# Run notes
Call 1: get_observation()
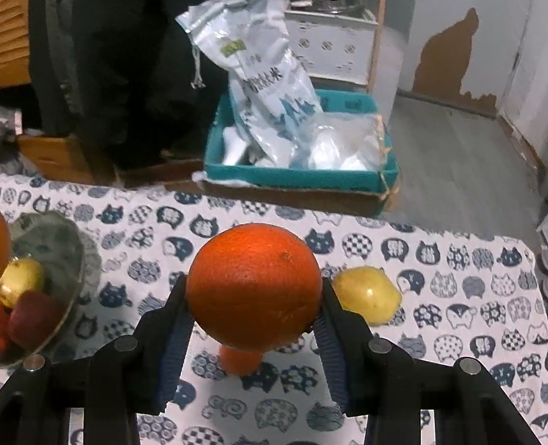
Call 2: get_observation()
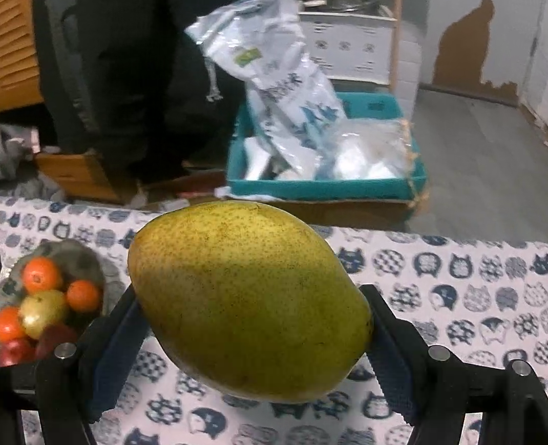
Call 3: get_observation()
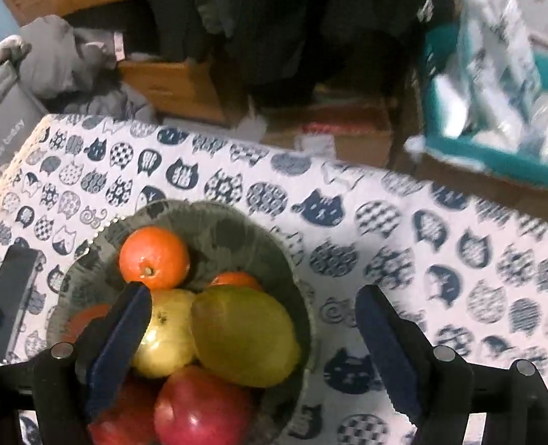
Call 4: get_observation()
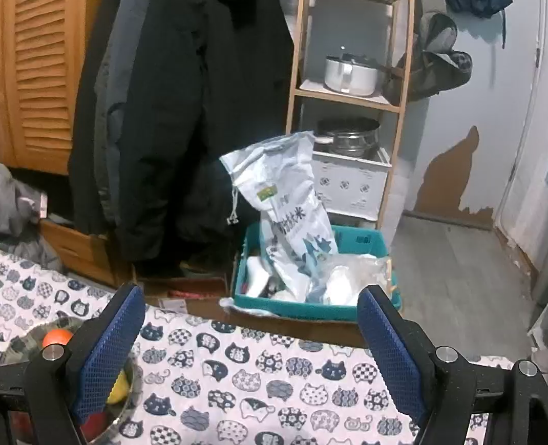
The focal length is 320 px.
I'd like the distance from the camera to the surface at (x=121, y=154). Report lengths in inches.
Around 23.6 inches
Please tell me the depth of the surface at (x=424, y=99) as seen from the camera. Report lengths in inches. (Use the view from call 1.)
Around 58.3 inches
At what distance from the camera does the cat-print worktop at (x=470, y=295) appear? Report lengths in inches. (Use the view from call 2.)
Around 13.5 inches
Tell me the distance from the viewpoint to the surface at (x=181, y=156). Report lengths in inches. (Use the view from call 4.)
Around 24.6 inches
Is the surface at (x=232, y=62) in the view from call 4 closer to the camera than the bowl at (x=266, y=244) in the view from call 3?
No
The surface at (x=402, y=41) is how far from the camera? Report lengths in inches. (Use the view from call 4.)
Around 33.2 inches
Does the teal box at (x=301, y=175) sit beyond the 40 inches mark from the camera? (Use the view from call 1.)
No
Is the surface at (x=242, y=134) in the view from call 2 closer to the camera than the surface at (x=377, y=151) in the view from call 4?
Yes
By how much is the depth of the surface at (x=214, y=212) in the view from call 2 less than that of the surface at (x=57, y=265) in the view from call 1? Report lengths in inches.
11.0 inches
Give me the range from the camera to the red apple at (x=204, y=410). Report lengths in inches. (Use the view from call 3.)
Around 6.7 inches
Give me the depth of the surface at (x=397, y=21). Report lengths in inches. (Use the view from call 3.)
Around 14.2 inches
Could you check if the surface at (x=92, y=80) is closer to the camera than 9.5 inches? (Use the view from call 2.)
No
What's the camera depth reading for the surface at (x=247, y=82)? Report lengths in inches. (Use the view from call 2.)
Around 19.3 inches
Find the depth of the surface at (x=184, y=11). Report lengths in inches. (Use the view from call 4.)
Around 20.7 inches
